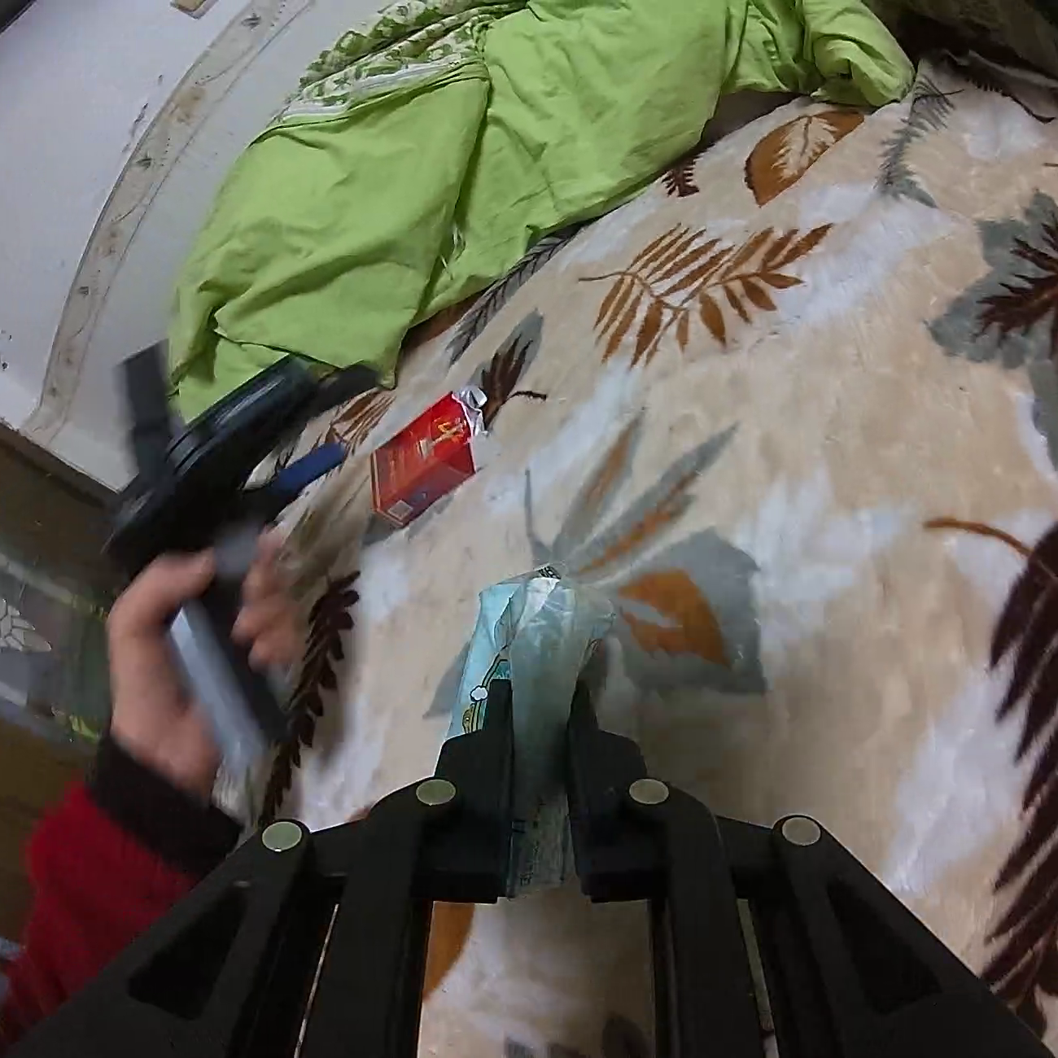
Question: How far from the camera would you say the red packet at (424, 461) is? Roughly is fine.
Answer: Roughly 11in.

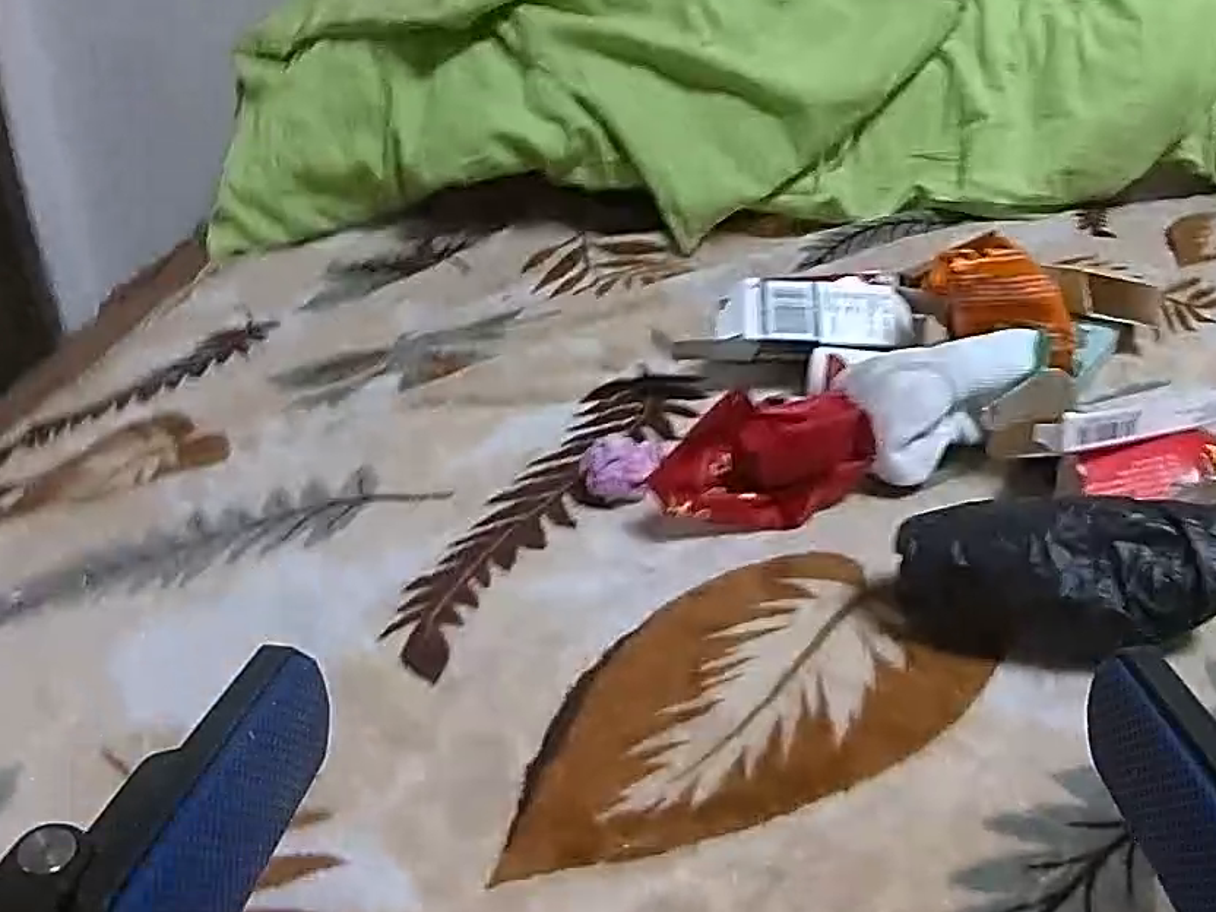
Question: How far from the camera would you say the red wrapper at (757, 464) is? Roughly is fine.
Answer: Roughly 13in.

